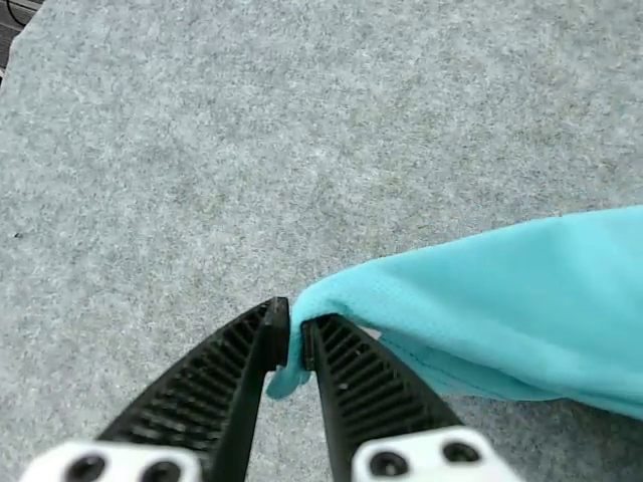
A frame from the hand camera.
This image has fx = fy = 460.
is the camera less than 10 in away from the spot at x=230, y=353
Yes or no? yes
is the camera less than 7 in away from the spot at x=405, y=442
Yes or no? yes
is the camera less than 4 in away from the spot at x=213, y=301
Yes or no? no
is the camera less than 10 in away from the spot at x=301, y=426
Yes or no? yes
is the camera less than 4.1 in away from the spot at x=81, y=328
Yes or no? no
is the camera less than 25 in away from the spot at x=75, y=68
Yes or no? yes
